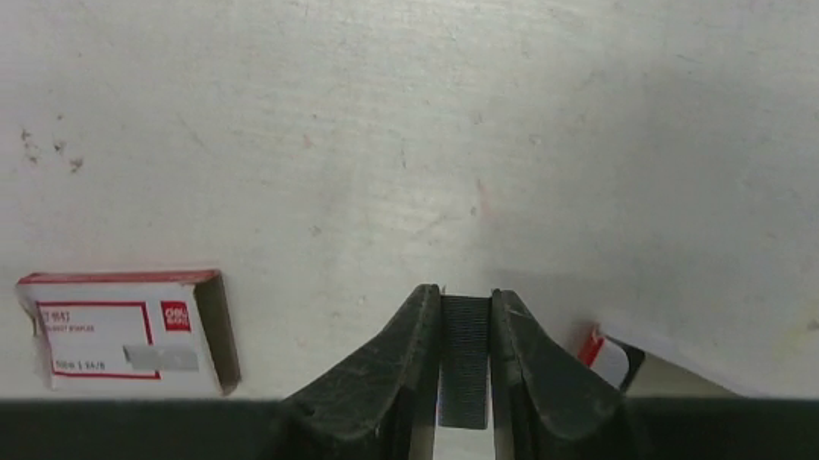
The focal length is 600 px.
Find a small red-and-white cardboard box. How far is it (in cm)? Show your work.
Location: (128, 333)
Edges: (36, 337), (232, 331)
Apparent span = √((232 - 36)² + (337 - 331)²) = 196 px
True span ≈ 6.5 cm
Depth = focal length · true span / apparent span = 600 · 6.5 / 196 = 19.9 cm
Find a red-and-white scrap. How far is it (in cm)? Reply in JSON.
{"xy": [610, 352], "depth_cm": 16.5}
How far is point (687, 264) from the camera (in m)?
0.17
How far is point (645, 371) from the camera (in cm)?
17.2
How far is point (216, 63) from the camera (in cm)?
17.2
